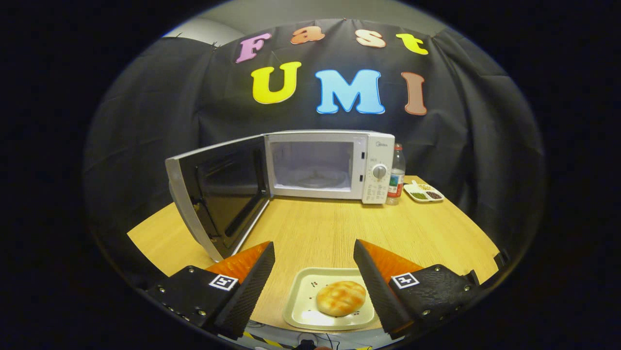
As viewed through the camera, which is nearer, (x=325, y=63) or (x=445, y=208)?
(x=445, y=208)

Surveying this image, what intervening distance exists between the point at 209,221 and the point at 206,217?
0.034 ft

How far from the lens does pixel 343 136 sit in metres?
0.395

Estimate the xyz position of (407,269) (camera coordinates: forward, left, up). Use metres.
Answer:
(0.077, -0.062, -0.068)

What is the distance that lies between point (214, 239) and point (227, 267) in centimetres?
17.3

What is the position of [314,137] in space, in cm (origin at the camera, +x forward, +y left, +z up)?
(40.6, 0.1, 13.2)

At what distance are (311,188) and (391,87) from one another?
704 millimetres

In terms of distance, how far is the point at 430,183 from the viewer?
0.708m

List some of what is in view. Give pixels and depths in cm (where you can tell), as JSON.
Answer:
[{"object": "microwave door", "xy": [218, 194], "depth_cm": 24.6}, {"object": "small divided dish", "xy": [424, 192], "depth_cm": 49.9}, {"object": "plastic bottle", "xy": [396, 175], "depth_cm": 44.0}, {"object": "wooden tabletop", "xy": [316, 228], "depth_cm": 37.5}, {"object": "white microwave", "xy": [330, 166]}]

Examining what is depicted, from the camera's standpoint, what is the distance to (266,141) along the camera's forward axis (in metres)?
0.432

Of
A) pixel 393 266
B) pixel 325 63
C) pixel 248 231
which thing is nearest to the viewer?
pixel 393 266

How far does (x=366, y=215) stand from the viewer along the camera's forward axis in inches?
16.61

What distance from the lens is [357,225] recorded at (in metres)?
0.379

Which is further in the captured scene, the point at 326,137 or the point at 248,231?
the point at 326,137

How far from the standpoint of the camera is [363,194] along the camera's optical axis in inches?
18.14

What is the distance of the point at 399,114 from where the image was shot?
0.651 m

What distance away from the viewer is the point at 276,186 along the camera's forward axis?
0.508 metres

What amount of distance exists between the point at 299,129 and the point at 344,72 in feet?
1.453
